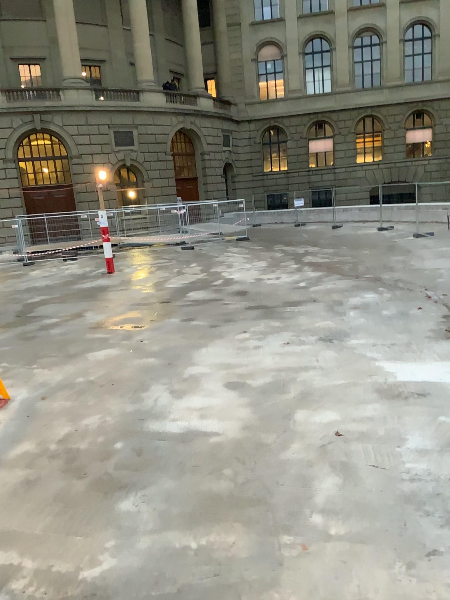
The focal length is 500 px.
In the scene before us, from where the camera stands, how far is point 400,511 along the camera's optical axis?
3266 mm

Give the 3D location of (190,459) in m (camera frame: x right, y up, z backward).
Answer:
(-0.28, -1.36, -4.08)

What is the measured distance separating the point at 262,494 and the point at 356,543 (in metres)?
0.77

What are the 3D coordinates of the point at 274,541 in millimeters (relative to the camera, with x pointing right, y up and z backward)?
(315, -1556, -3121)

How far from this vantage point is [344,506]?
336 cm

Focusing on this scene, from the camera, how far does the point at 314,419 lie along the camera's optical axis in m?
4.50

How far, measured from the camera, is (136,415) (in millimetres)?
4906

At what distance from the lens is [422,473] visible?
3.62 m

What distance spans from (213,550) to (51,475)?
163 centimetres

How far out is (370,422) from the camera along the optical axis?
437 cm

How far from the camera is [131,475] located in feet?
12.9

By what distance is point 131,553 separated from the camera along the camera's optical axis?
10.2 feet

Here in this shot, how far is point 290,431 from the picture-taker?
4.35 meters

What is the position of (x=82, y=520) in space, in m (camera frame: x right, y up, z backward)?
(-0.99, -1.58, -3.47)
